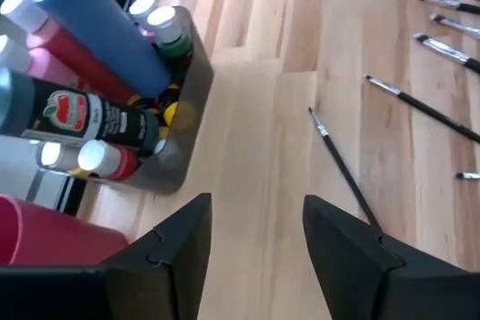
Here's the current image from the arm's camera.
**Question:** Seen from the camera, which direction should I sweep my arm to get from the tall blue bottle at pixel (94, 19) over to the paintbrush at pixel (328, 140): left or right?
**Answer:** Right.

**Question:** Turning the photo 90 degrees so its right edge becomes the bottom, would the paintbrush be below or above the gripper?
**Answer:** Below.

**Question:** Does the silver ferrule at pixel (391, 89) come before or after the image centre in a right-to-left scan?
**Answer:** Before.

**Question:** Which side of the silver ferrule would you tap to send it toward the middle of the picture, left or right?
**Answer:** Right.

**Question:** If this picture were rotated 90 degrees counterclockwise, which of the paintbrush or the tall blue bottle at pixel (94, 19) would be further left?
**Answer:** The tall blue bottle.

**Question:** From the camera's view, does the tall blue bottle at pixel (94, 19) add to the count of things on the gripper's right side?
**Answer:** No.

